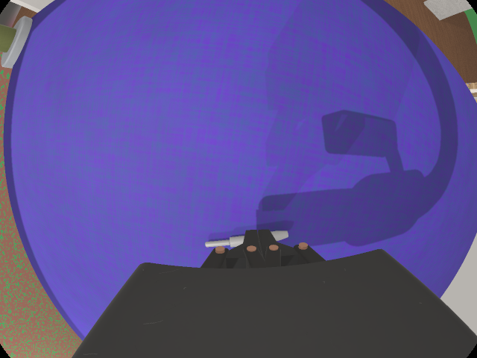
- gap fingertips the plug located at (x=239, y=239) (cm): 1.5
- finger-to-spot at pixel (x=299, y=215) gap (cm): 3.5
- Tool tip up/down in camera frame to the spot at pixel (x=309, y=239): down
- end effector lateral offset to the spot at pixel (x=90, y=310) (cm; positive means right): -25.3
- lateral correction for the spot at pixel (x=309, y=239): right
